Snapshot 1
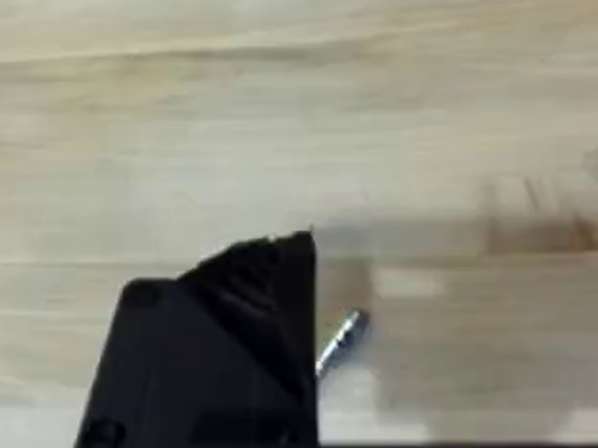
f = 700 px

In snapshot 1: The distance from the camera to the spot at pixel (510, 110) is 16.8 inches.
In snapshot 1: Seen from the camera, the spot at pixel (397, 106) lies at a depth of 17.2 inches.
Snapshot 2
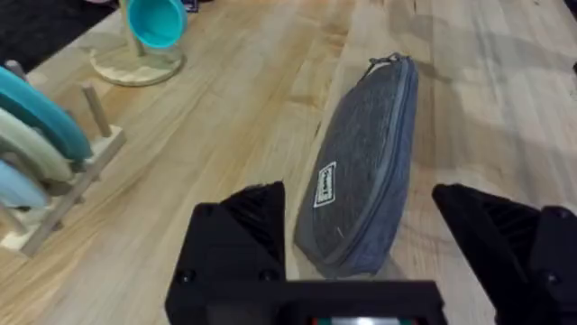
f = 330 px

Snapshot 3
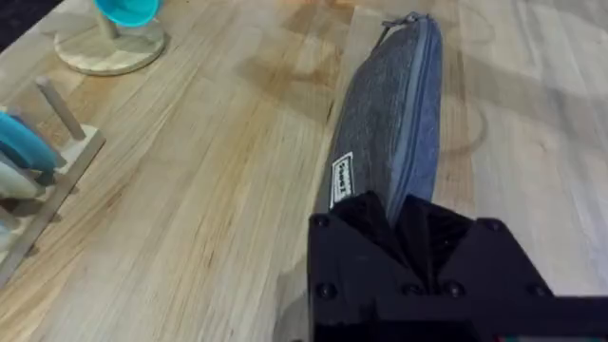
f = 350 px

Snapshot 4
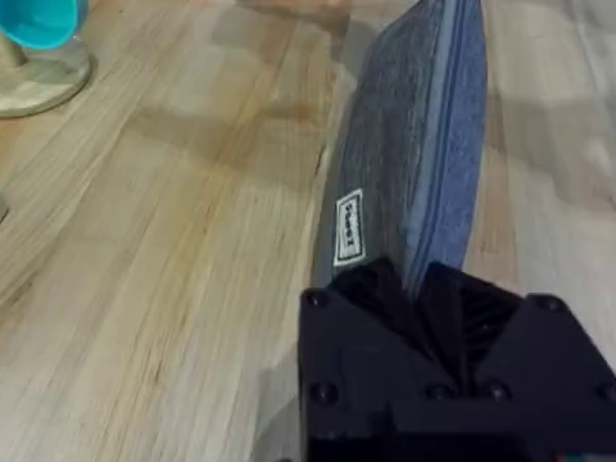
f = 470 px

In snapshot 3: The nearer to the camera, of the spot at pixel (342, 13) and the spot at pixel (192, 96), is the spot at pixel (192, 96).
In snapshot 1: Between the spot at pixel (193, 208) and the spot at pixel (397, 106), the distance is 5.7 inches.
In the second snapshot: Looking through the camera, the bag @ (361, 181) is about 9.2 inches away.
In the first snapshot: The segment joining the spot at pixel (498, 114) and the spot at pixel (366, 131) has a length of 3.2 inches.
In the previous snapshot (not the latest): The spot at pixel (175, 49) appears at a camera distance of 14.1 inches.
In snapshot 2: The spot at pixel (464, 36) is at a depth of 22.3 inches.
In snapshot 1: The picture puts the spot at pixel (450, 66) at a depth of 17.1 inches.
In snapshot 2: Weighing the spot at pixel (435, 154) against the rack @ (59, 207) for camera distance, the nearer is the rack @ (59, 207).
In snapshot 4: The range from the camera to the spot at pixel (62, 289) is 9.7 inches.
